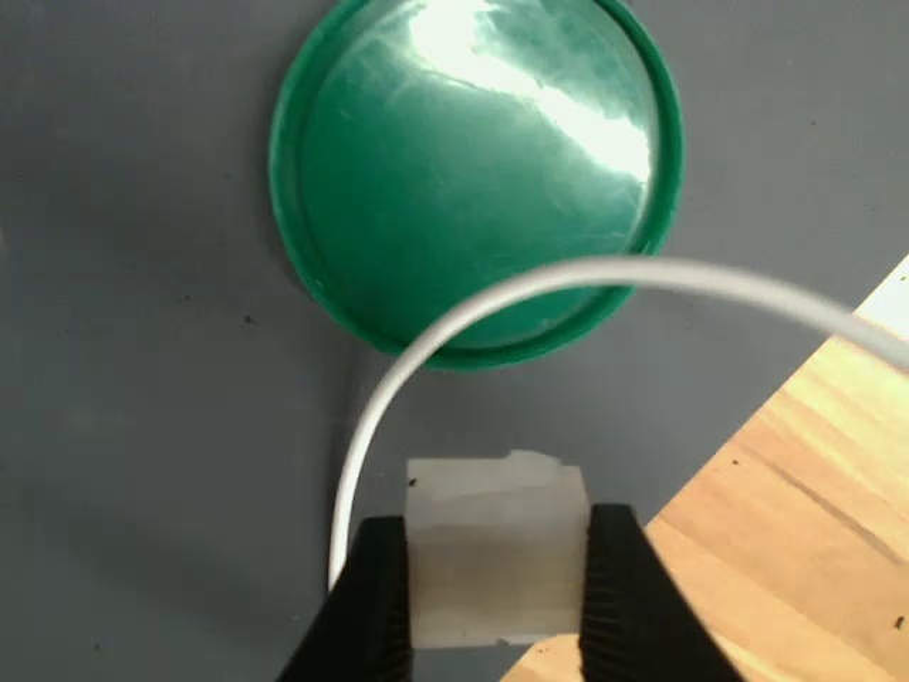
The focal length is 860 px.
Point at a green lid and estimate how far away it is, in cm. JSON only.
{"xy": [465, 142], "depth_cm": 17.4}
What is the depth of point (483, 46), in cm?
16.9
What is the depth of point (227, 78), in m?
0.167
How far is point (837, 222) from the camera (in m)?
0.189
